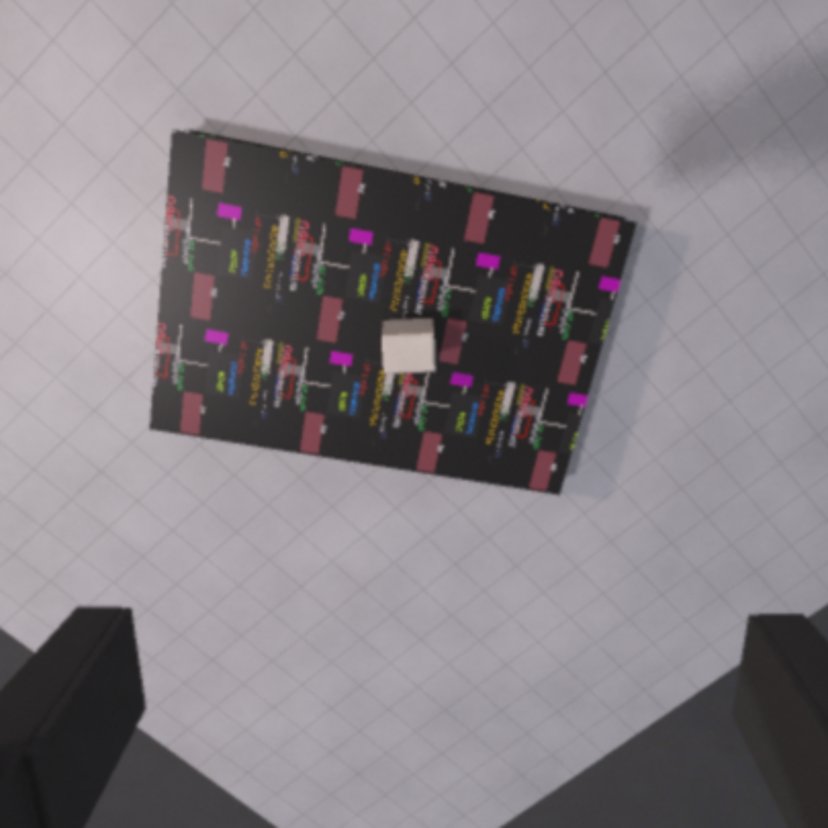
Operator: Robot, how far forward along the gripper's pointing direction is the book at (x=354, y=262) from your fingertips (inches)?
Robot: Roughly 11.3 in ahead of the tips.
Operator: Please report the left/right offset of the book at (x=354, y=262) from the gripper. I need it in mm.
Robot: Maybe 47 mm to the left.
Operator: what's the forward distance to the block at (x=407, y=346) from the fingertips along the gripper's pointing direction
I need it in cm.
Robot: Close to 25.7 cm.
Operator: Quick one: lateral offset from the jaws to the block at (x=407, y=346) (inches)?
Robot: Best guess: 0.7 in to the left.
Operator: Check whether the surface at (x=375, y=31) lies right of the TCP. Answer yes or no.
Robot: no
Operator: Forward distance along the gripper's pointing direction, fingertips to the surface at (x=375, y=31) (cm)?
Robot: 30.9 cm from the fingertips.
